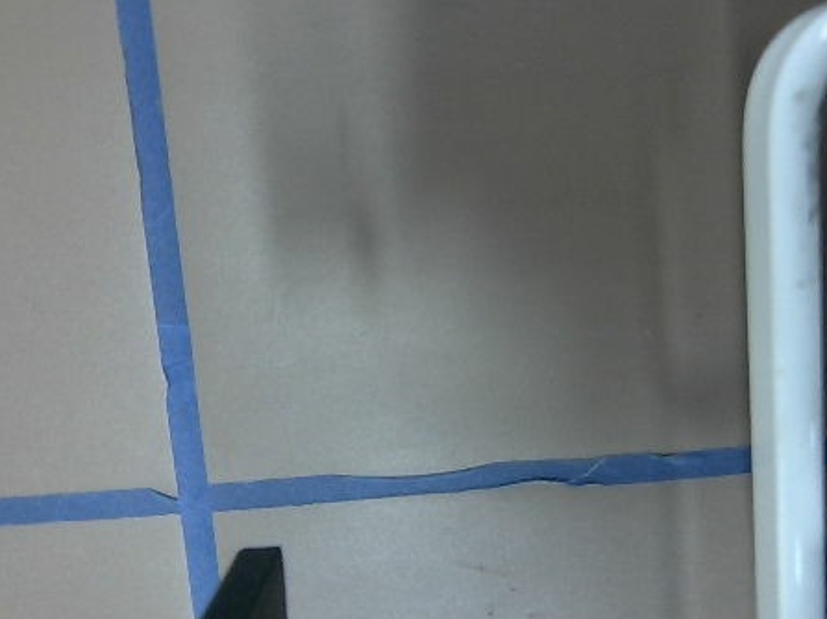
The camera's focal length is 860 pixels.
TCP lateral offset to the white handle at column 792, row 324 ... 4 cm to the right
